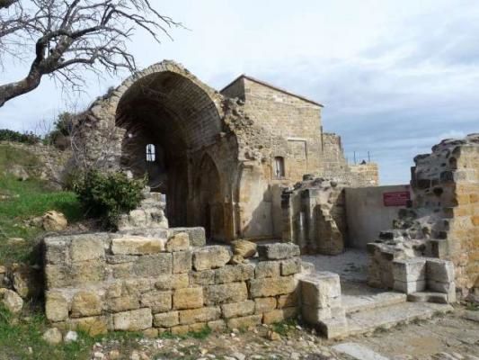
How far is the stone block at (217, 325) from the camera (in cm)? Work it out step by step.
Endpoints: (207, 325), (225, 325)
Real span: about 22.3 cm
Apparent span = 225 - 207 = 18 px
Focal length: about 400 px
Distance = focal length * real span / apparent span = 400 * 22.3 / 18 = 495.6 cm
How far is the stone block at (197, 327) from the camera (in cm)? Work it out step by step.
Endpoints: (188, 327), (206, 326)
Real span: about 20.6 cm
Apparent span = sqrt((206 - 188)^2 + (327 - 326)^2) = 18 px
Distance = focal length * real span / apparent span = 400 * 20.6 / 18 = 457.8 cm
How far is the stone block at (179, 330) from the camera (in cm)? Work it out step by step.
Endpoints: (170, 330), (189, 329)
Real span: about 22.6 cm
Apparent span = sqrt((189 - 170)^2 + (330 - 329)^2) = 19 px
Distance = focal length * real span / apparent span = 400 * 22.6 / 19 = 475.8 cm
